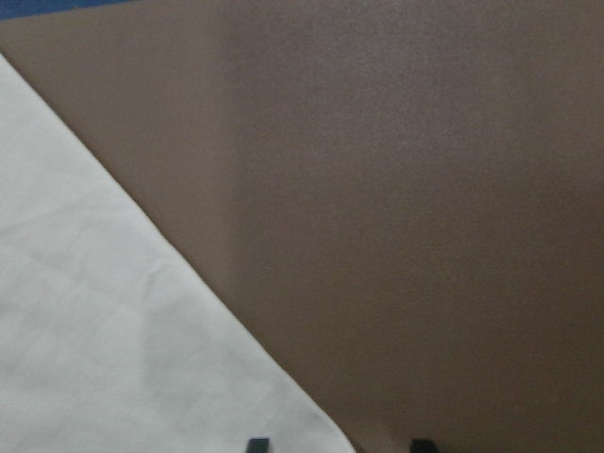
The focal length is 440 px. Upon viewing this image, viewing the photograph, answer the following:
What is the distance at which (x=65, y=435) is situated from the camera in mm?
165

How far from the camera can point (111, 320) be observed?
16.5 centimetres

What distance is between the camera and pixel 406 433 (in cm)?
14.7

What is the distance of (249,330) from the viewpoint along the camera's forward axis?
0.516 feet

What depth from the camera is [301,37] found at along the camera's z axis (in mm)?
159

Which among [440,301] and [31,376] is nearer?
[440,301]

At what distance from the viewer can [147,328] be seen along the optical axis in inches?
6.40

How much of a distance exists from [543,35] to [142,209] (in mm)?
154

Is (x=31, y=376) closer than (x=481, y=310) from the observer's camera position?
No

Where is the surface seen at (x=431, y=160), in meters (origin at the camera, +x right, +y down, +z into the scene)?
(0.044, -0.022, 0.150)

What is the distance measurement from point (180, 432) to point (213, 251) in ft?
0.219

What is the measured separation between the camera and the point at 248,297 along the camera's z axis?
6.22 inches

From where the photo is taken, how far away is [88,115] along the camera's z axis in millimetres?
171

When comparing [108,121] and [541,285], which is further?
[108,121]

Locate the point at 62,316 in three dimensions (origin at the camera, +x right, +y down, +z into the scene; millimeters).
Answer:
(-92, 35, 168)

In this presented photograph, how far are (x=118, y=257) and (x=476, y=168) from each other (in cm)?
13.4

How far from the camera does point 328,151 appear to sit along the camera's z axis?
0.511 feet

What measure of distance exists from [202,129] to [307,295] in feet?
0.239

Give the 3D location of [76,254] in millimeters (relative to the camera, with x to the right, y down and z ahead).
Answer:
(-87, 11, 168)

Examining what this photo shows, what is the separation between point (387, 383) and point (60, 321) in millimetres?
125

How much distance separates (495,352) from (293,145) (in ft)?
0.323
